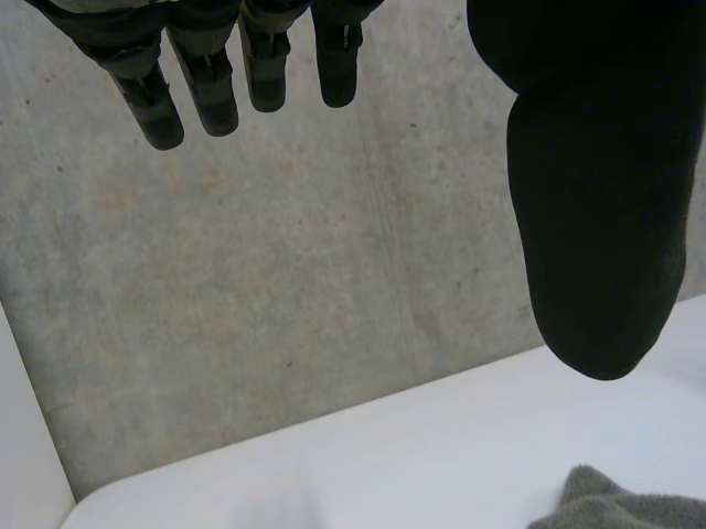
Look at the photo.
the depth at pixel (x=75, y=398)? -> 0.637 m.
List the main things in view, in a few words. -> Black robot hand, grey floor, white surface, fuzzy grey object
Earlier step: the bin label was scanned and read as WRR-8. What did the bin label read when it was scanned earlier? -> The bin label read WRR-8.
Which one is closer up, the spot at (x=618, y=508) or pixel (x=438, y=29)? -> The spot at (x=618, y=508).
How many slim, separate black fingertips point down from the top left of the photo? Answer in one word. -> Four
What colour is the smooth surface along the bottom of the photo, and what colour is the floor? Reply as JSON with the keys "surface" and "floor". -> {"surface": "white", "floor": "grey"}
